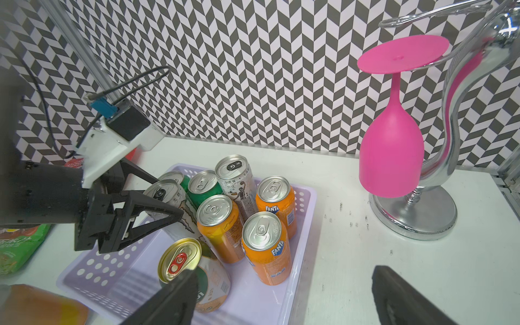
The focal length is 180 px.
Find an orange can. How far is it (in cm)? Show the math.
Location: (264, 233)
Opposite edges: (244, 252), (288, 245)
Apparent span = sqrt((288 - 244)^2 + (252 - 245)^2) = 45 px
Real span ≈ 6.1 cm
Depth = focal length * real span / apparent span = 180 * 6.1 / 45 = 24.4 cm
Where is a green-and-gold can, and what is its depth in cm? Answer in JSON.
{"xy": [190, 254], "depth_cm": 23.4}
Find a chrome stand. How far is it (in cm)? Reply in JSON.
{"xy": [419, 214], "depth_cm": 33.7}
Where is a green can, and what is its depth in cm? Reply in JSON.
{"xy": [204, 187], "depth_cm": 30.9}
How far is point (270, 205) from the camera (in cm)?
27.9
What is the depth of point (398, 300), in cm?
7.1
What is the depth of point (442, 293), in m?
0.272
